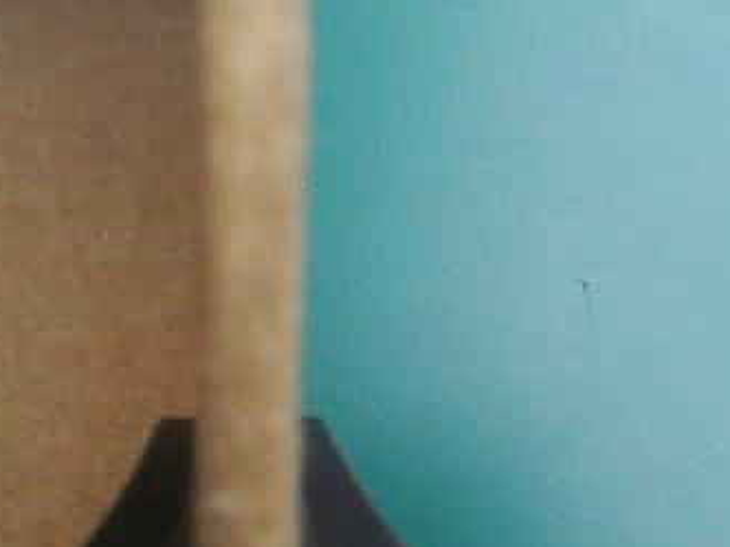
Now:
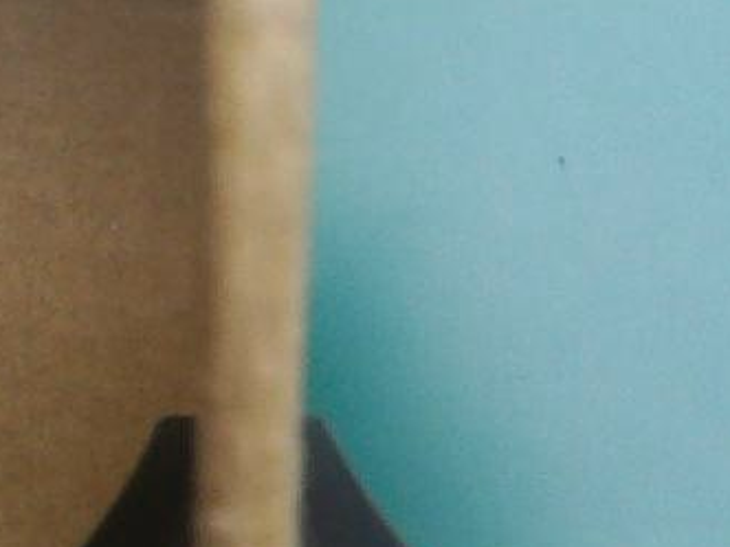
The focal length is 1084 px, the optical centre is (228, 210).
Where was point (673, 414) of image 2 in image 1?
[647, 505]
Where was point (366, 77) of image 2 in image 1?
[421, 195]
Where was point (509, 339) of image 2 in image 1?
[512, 423]
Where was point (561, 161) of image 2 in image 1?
[576, 280]
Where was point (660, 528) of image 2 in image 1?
out of view
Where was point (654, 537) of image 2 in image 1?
out of view
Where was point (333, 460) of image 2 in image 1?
on the gripper
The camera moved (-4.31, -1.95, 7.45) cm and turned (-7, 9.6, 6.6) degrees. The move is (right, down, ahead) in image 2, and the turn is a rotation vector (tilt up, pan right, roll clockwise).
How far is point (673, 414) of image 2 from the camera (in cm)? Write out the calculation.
Same point in image 1: (647, 505)
Lens distortion: small
Without the rotation = (647, 505) rotated by (7, -9.6, -6.6) degrees = (464, 320)
Disparity in x = 464 - 673 = -209 px
Pixels from centre = 464 - 228 = 236 px
Depth = (focal length * move right - pixels from centre * move ahead) / disparity = (1084 * (-4.31) - 236 * 7.45) / (-209) = (-4672.04 - 1758.2) / (-209) = -6430.24 / (-209) = 30.8 cm
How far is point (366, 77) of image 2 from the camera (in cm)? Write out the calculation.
Same point in image 1: (421, 195)
Lens distortion: small
Without the rotation = (421, 195) rotated by (7, -9.6, -6.6) degrees = (228, 51)
Disparity in x = 228 - 366 = -138 px
Pixels from centre = 228 - 228 = 0 px
Depth = (focal length * move right - pixels from centre * move ahead) / disparity = (1084 * (-4.31) - 0 * 7.45) / (-138) = (-4672.04 - 0) / (-138) = -4672.04 / (-138) = 33.9 cm
